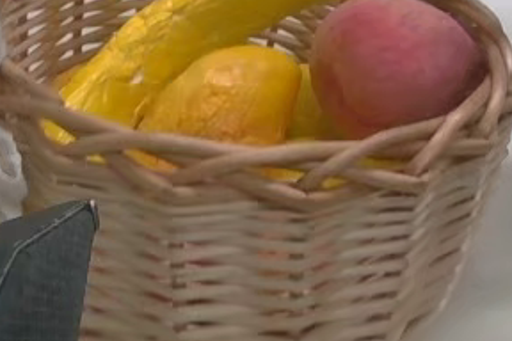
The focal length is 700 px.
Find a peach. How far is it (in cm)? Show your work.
Position in the image: (393, 63)
Edges: (311, 79), (469, 37)
Span in the image = sqrt((469 - 311)**2 + (79 - 37)**2) = 163 px
Physical span ~ 5.8 cm
Depth = focal length * physical span / span in the image = 700 * 5.8 / 163 = 24.9 cm
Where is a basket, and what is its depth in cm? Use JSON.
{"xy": [264, 276], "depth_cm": 18.6}
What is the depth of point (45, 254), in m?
0.081
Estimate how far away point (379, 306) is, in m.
0.204
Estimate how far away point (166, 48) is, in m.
0.266
